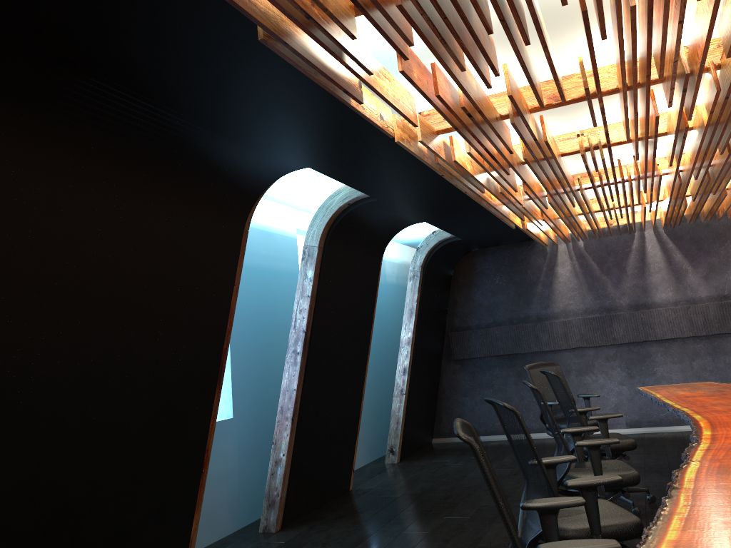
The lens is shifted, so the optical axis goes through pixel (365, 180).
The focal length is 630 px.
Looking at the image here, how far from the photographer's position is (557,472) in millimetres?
4519

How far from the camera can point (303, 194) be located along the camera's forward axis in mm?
7921

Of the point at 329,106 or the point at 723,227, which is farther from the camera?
the point at 723,227

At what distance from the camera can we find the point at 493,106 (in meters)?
4.33

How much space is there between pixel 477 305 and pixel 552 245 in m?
1.62

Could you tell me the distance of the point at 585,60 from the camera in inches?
191

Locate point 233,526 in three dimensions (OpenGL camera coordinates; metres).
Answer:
(-1.29, -3.40, -6.15)

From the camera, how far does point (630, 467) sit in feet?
14.7

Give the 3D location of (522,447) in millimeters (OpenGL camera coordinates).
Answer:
(866, -1476, -3461)

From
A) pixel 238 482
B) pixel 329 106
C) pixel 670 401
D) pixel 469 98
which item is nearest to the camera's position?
pixel 469 98

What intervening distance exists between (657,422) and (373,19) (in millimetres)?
8852

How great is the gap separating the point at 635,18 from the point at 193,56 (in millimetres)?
2115

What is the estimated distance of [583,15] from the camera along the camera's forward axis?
2815mm

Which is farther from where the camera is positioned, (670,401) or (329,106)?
(670,401)

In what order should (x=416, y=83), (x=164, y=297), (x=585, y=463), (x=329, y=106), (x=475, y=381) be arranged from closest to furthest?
1. (x=416, y=83)
2. (x=329, y=106)
3. (x=164, y=297)
4. (x=585, y=463)
5. (x=475, y=381)

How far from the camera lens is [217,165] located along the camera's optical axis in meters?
4.51

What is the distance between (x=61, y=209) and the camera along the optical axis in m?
3.55

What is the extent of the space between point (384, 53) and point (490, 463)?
270 centimetres

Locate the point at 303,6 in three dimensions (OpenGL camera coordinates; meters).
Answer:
(-0.25, 0.70, -2.53)

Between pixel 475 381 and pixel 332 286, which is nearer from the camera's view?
pixel 332 286

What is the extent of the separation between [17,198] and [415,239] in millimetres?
9266

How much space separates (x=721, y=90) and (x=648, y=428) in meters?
6.83

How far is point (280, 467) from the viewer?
6072 millimetres
